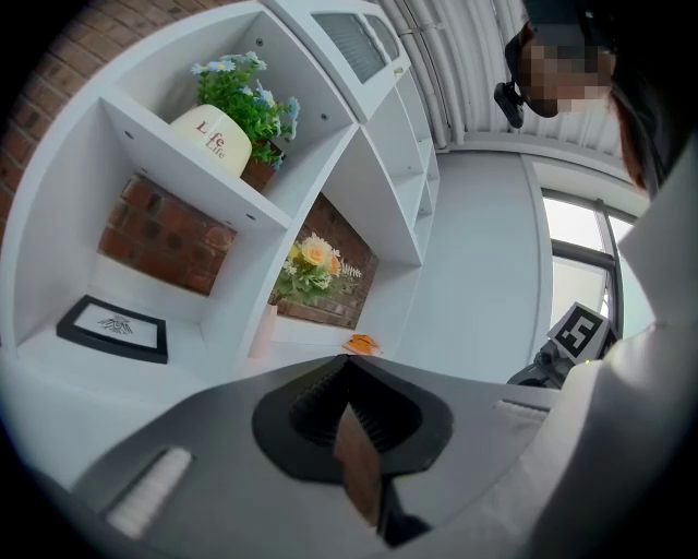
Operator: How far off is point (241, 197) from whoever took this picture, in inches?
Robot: 5.7
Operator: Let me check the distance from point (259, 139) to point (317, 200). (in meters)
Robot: 0.427
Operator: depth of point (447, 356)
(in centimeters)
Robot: 81.6
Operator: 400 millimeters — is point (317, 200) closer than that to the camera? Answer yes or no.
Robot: no
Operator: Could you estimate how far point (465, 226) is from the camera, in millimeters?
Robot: 1024
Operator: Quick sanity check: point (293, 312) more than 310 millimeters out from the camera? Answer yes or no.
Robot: yes
